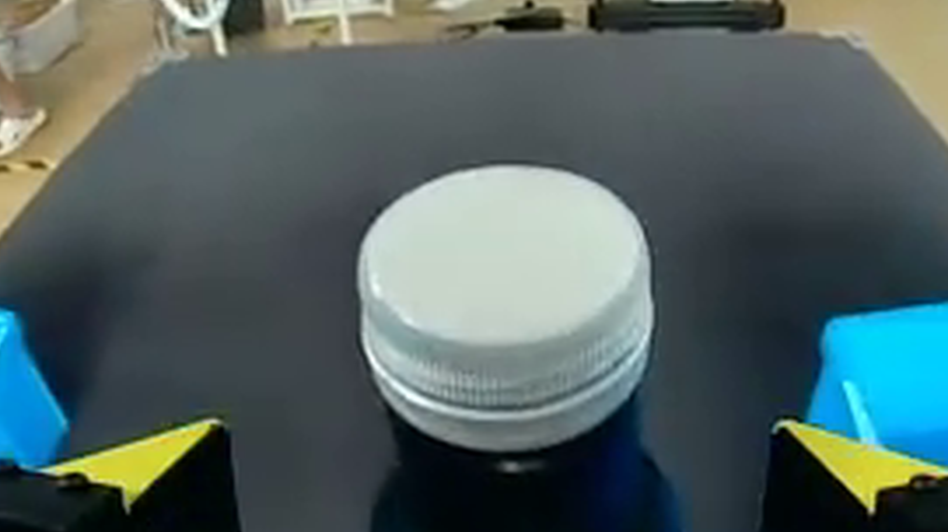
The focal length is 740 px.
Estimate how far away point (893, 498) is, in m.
0.074
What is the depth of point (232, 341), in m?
0.352
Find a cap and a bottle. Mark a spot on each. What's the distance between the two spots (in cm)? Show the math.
Cap: at (508, 271), depth: about 9.4 cm
Bottle: at (522, 516), depth: about 10.3 cm
Difference across the image: about 3.9 cm
Depth difference = 10.3 - 9.4 = 0.9 cm
Distance = sqrt(difference across the image^2 + depth difference^2) = sqrt(3.9^2 + 0.9^2) = 4.0 cm
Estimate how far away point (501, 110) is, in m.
0.549
